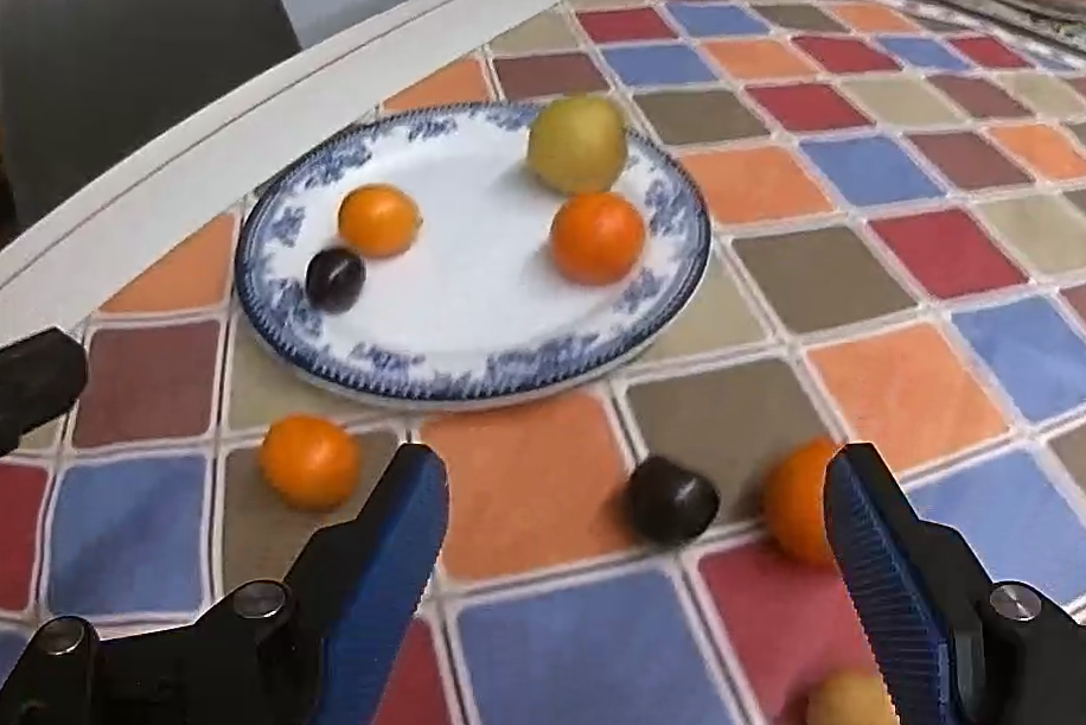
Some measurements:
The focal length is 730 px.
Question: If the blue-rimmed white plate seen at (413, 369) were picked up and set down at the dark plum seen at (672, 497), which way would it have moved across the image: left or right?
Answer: right

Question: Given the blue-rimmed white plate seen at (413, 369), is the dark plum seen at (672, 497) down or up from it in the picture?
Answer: down

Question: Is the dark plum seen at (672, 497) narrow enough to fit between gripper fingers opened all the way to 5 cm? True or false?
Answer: true

